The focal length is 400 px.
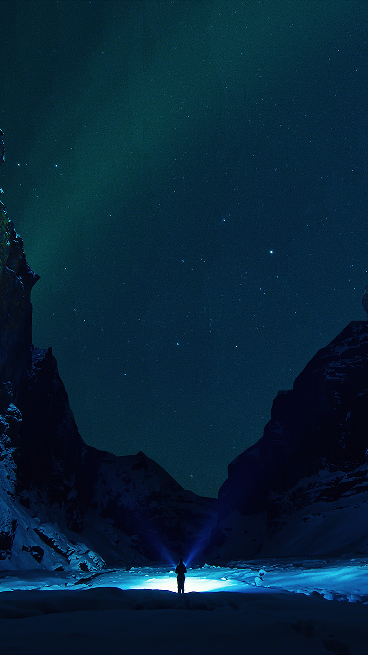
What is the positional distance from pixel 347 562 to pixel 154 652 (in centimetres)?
4299

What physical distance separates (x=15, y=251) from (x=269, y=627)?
5725cm

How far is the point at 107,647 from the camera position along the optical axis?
4473mm

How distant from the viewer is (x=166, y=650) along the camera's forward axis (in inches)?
175

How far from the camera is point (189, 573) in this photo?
148 ft

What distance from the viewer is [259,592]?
14.2 m

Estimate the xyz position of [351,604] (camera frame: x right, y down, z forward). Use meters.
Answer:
(4.09, 6.75, 9.87)

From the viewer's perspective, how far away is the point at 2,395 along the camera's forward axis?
53969mm

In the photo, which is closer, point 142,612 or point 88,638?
point 88,638

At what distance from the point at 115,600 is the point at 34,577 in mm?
28045

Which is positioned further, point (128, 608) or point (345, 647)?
point (128, 608)

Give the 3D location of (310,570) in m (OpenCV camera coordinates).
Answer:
(8.89, 17.04, 28.33)

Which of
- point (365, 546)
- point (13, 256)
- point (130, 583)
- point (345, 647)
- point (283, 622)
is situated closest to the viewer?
point (345, 647)

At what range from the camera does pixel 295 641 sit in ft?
15.8

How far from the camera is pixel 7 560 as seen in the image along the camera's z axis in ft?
160

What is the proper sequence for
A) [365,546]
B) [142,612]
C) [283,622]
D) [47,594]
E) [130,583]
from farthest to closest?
[365,546]
[130,583]
[47,594]
[142,612]
[283,622]

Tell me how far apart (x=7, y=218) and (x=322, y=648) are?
5070 centimetres

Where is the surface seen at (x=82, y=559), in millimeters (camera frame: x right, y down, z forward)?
(-18529, 42192, 73562)

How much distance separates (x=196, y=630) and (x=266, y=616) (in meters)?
1.54

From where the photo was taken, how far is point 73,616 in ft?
21.0

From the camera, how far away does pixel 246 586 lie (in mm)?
19562

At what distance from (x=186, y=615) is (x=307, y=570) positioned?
28.9 m

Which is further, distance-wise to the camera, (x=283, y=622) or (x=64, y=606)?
(x=64, y=606)
